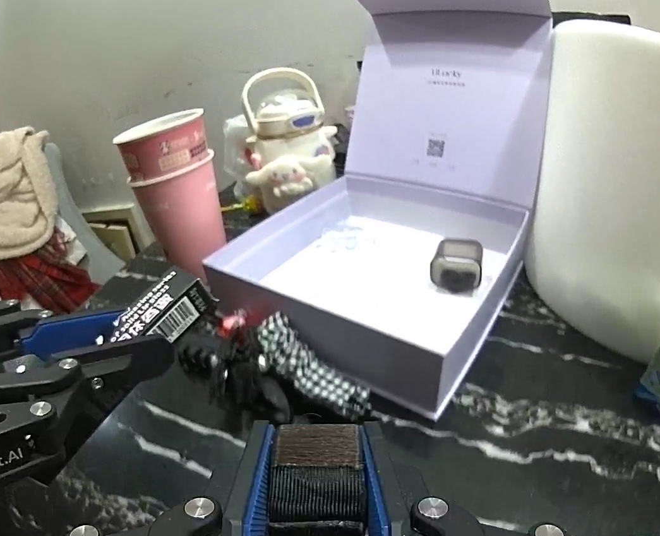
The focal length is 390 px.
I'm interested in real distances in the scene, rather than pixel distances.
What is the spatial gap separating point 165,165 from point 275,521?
29.7 cm

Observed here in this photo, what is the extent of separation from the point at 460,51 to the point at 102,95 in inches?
34.52

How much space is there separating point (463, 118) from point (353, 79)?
31.0 cm

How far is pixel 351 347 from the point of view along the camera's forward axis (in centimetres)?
25.3

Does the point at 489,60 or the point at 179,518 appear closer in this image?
the point at 179,518

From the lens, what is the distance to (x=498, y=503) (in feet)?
0.58

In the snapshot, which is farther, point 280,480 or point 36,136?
point 36,136

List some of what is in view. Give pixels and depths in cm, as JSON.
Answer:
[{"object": "small grey case", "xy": [457, 266], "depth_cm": 32.3}, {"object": "open lilac gift box", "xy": [375, 291], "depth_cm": 35.3}]

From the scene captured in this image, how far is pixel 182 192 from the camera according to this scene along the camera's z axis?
324 millimetres

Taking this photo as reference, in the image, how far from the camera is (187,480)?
210 millimetres

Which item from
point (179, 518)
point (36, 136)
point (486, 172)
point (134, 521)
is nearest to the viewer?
point (179, 518)

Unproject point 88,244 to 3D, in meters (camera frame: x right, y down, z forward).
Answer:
(-0.650, -0.087, 0.914)

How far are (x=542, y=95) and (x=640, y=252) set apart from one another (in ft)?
0.62

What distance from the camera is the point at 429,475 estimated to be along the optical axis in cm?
19.9

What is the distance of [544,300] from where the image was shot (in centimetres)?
31.5

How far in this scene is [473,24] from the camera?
35.2 cm

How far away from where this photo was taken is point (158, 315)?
14.9 centimetres

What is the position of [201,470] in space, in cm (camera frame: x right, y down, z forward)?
(-8.3, 12.9, 21.6)
